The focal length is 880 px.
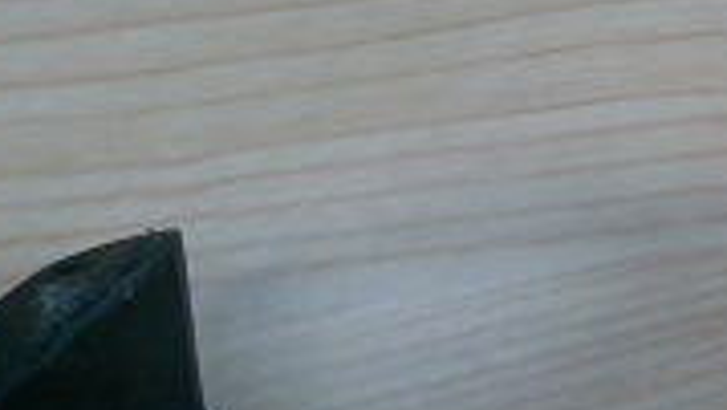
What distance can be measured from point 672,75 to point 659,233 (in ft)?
0.087

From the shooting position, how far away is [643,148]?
4.61 inches

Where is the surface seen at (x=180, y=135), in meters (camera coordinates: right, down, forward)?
(-0.025, -0.010, 0.132)

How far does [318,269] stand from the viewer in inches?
4.61

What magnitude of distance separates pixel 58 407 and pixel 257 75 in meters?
0.073

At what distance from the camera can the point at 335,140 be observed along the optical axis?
0.417 ft

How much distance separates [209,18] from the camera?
143 mm

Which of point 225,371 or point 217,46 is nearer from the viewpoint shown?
point 225,371

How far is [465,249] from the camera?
11.5 centimetres

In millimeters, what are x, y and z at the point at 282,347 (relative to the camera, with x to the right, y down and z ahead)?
(-9, 18, 113)

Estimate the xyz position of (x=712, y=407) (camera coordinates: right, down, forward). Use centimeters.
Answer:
(4.1, 2.4, 9.7)

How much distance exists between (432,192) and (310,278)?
2.0 centimetres

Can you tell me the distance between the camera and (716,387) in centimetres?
9.9

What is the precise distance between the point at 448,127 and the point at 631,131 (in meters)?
0.026

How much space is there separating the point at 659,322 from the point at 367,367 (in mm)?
36

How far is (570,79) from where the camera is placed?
125 millimetres

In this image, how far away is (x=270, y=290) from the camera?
117 millimetres

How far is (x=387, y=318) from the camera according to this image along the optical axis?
0.112 metres
